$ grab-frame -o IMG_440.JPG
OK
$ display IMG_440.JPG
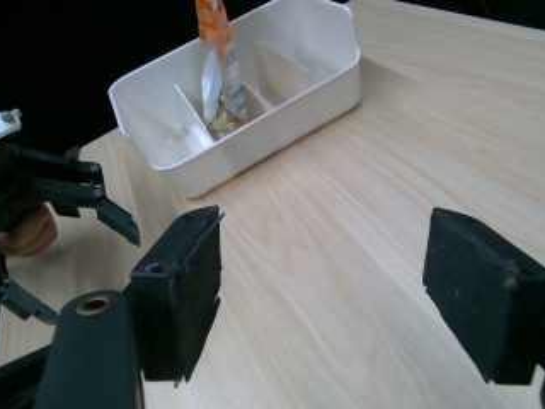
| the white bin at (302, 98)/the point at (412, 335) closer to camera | the point at (412, 335) |
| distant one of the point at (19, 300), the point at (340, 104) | the point at (340, 104) |
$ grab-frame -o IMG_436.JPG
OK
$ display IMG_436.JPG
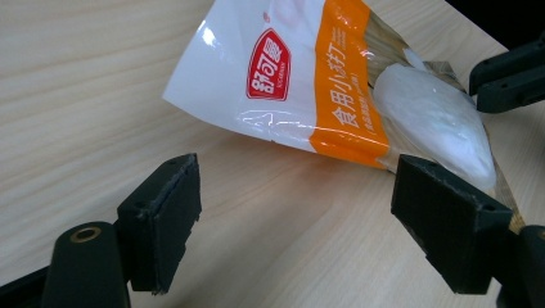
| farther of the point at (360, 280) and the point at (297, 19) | the point at (297, 19) |
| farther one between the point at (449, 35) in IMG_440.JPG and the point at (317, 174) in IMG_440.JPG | the point at (449, 35) in IMG_440.JPG |
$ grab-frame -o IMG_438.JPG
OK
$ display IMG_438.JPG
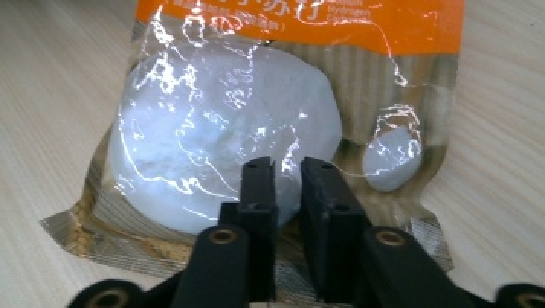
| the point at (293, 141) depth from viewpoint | 13 cm |
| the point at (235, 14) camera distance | 15 cm |
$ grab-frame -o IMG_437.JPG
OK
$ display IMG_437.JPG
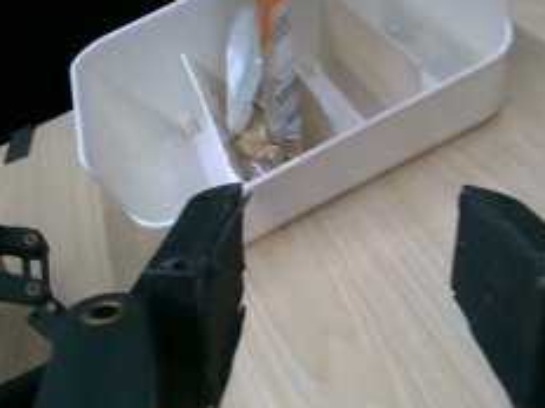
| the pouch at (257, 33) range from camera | 27 cm |
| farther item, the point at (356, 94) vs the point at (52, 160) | the point at (52, 160) |
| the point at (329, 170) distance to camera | 27 cm |
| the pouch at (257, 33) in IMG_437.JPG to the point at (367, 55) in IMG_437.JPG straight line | 8 cm |
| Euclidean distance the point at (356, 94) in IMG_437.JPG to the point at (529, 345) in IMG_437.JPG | 29 cm |
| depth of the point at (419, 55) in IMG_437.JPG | 36 cm |
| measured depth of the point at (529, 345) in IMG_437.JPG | 7 cm |
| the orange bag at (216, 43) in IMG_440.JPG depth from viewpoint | 35 cm |
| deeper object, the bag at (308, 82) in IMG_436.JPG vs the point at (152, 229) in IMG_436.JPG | the bag at (308, 82) in IMG_436.JPG |
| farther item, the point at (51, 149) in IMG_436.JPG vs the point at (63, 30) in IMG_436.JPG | the point at (63, 30) in IMG_436.JPG |
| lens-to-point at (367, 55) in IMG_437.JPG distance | 32 cm |
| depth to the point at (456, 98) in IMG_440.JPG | 34 cm |
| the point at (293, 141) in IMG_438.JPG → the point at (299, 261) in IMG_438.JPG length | 5 cm |
